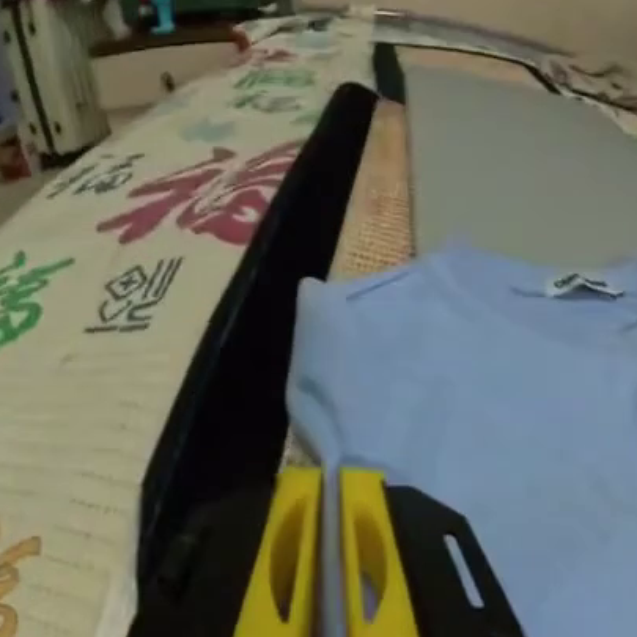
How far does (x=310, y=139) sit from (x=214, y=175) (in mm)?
89

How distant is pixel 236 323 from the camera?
22.1cm

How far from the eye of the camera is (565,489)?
159 mm

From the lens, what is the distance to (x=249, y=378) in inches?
7.87

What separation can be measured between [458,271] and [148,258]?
19.4cm

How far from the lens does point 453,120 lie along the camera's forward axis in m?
0.53

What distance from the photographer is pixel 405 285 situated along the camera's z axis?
247 mm

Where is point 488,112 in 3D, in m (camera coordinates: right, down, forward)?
(0.226, -0.300, 0.582)

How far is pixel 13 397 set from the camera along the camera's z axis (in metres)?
0.21

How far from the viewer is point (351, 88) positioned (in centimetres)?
56.2

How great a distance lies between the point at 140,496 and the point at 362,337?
4.98 inches

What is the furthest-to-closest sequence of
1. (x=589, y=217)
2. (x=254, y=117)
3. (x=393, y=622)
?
(x=254, y=117)
(x=589, y=217)
(x=393, y=622)

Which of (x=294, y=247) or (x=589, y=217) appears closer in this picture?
(x=294, y=247)

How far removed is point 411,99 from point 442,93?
0.08 meters

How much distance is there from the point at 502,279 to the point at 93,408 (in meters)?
0.24

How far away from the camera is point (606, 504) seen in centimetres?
15.4

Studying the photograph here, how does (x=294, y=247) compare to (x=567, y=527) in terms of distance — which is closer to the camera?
(x=567, y=527)

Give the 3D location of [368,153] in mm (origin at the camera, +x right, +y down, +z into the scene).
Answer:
(46, -158, 417)

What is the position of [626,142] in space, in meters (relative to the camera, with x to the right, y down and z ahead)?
(0.484, -0.326, 0.617)

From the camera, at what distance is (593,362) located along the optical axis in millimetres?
212

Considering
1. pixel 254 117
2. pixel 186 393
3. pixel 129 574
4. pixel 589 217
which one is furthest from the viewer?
pixel 254 117

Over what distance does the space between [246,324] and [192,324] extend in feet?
0.09

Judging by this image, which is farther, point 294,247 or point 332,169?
point 332,169
